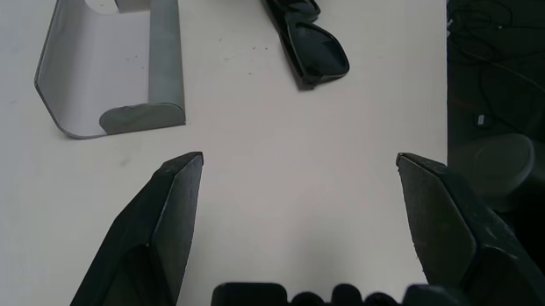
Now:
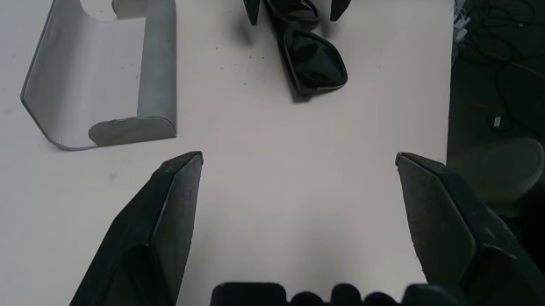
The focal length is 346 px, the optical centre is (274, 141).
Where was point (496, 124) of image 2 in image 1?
[480, 122]
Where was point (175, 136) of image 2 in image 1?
[184, 123]
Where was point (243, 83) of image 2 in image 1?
[248, 73]
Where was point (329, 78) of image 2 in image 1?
[332, 67]
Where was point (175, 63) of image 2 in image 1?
[180, 54]
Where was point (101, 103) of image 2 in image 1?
[108, 92]
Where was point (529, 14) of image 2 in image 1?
[508, 17]
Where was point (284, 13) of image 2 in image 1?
[286, 5]
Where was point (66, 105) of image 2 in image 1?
[74, 94]
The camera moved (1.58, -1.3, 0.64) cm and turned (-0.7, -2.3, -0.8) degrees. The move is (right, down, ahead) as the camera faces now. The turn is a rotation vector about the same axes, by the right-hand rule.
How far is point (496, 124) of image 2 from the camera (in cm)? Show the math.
Match in image 1: (480, 122)
Lens distortion: small
Corrected for the turn = (480, 122) rotated by (0.7, 2.3, 0.8) degrees = (500, 120)
Parallax in x = 500 - 496 = 4 px, too small to triangulate
Estimated depth ~ 123.4 cm
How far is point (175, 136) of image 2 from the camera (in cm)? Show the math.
Match in image 1: (184, 123)
Lens distortion: small
Corrected for the turn = (184, 123) rotated by (0.7, 2.3, 0.8) degrees = (199, 118)
Parallax in x = 199 - 175 = 24 px
Pixels from centre = 199 - 274 = -75 px
Depth = (focal length * move right - pixels from centre * move ahead) / parallax = (346 * 1.58 - (-75) * 0.64) / 24 = (546.68 - (-48)) / 24 = 594.68 / 24 = 24.8 cm
